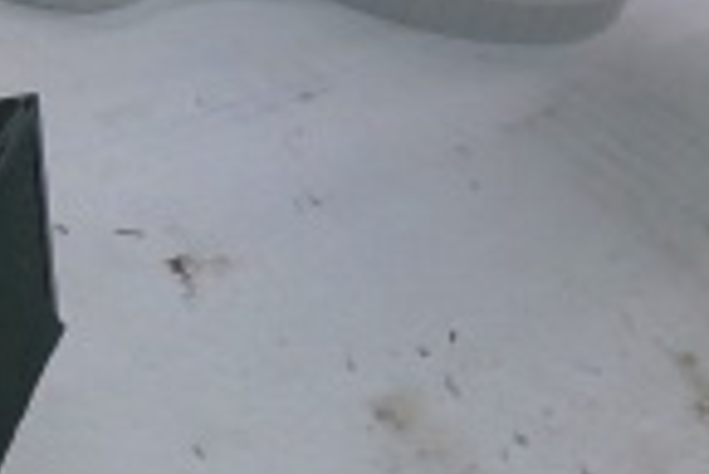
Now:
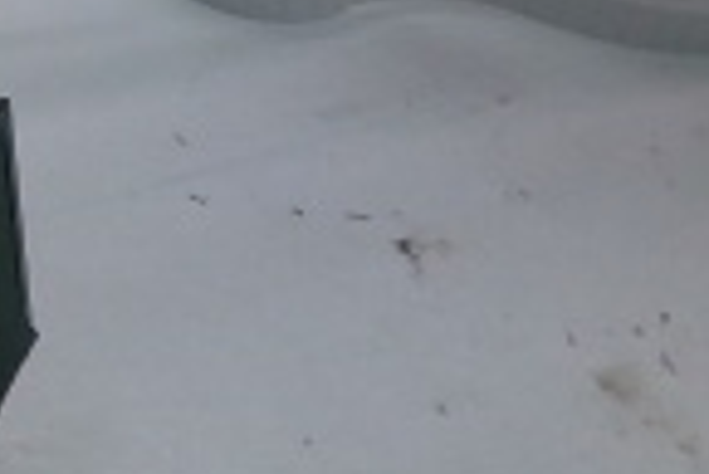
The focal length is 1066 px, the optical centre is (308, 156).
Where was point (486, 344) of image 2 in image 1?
[257, 374]
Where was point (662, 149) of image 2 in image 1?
[469, 148]
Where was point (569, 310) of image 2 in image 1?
[352, 331]
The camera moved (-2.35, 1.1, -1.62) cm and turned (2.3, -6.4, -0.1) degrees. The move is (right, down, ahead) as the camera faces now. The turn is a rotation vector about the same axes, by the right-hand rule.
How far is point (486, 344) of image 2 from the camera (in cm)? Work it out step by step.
In image 1: (257, 374)
Lens distortion: small
With the camera's turn undone = (257, 374) rotated by (-2.3, 6.4, 0.1) degrees = (376, 419)
Shift in x = 376 - 486 = -110 px
Pixels from centre = 376 - 308 = 68 px
Depth = (focal length · move right - pixels from centre · move ahead) / shift = (1066 · (-2.35) - 68 · (-1.62)) / (-110) = (-2505.1 - (-110.16)) / (-110) = -2394.94 / (-110) = 21.8 cm
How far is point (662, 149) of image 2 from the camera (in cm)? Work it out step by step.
In image 1: (469, 148)
Lens distortion: small
With the camera's turn undone = (469, 148) rotated by (-2.3, 6.4, 0.1) degrees = (594, 192)
Shift in x = 594 - 662 = -68 px
Pixels from centre = 594 - 308 = 286 px
Depth = (focal length · move right - pixels from centre · move ahead) / shift = (1066 · (-2.35) - 286 · (-1.62)) / (-68) = (-2505.1 - (-463.32)) / (-68) = -2041.78 / (-68) = 30.0 cm
